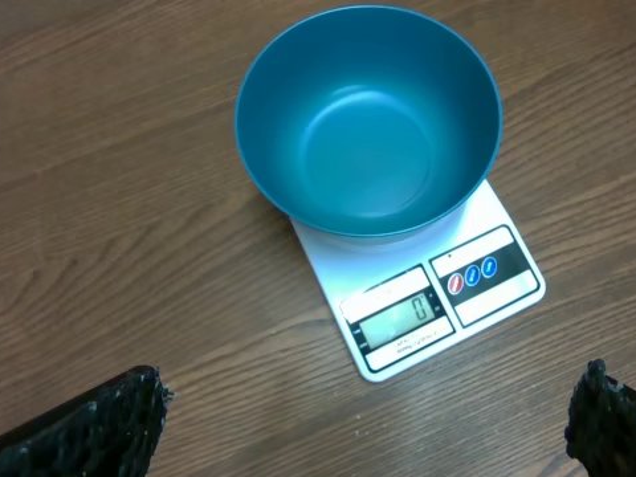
the bowl @ (367, 122) approach depth from fingertips:
27 cm
